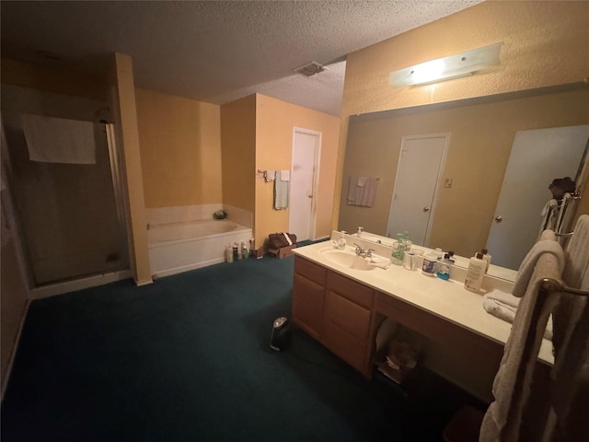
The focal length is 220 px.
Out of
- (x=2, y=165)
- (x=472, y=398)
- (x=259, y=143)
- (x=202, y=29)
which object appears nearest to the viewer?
(x=472, y=398)

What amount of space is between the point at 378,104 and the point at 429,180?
739 millimetres

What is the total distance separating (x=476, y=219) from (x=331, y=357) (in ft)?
4.61

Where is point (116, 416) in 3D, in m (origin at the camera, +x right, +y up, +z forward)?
(-1.01, -1.11, 1.26)

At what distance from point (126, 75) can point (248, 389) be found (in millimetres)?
2943

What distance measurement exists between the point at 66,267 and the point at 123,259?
22.5 inches

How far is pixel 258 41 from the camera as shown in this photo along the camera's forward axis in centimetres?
183

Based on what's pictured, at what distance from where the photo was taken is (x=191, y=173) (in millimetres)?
3666

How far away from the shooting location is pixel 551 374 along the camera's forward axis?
1.91 ft

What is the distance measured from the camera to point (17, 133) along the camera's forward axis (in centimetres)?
226

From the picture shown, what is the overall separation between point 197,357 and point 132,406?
43cm

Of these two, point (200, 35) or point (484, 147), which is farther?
point (200, 35)

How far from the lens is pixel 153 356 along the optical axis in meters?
1.66

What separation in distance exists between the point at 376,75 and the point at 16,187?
363 cm

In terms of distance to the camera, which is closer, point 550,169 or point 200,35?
point 550,169

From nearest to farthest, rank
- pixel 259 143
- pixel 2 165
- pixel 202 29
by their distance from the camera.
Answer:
pixel 202 29, pixel 2 165, pixel 259 143

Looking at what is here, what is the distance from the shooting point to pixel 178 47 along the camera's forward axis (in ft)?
6.44

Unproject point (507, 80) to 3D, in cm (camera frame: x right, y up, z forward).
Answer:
(120, 79, 125)

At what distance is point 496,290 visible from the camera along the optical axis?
1.25 m

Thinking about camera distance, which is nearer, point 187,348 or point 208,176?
point 187,348

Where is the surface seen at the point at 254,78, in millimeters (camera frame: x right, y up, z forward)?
(-468, 1663, 2588)

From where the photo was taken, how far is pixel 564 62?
1.10m

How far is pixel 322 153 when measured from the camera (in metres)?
4.24
